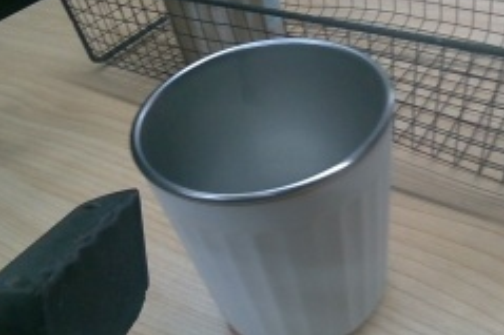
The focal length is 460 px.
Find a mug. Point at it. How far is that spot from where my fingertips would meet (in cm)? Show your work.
Where the fingertips would meet: at (330, 211), depth ~ 11.2 cm
Mug: at (270, 194), depth ~ 12.0 cm
Ahead = object depth - fingertip depth = 12.0 - 11.2 = 0.8 cm
Right of the fingertips ~ -1.5 cm
Down from the fingertips ~ -0.4 cm
Distance = sqrt(ahead**2 + right**2 + down**2) = sqrt(0.8**2 + (-1.5)**2 + (-0.4)**2) = 1.7 cm
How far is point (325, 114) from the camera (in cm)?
19.4
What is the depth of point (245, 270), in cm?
14.5
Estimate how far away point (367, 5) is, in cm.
41.9
